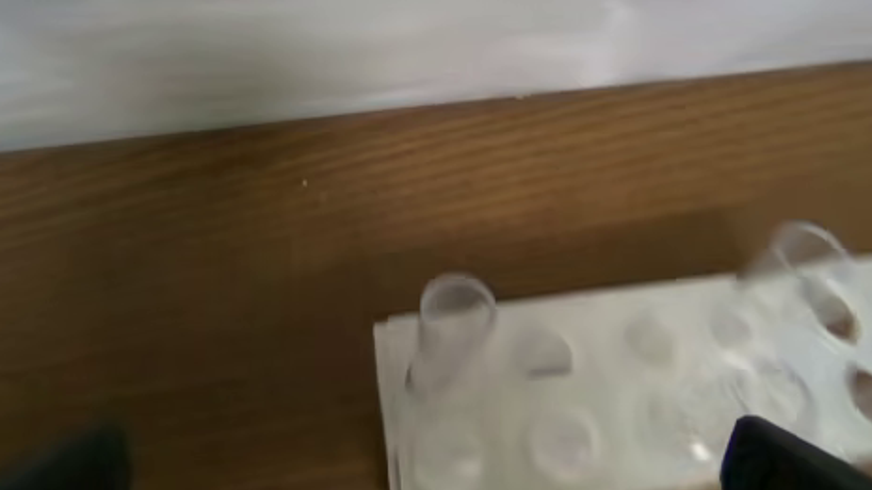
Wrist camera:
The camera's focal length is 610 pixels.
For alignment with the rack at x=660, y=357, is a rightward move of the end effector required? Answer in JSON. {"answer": true}
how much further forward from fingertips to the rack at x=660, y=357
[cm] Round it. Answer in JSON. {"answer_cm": 7}
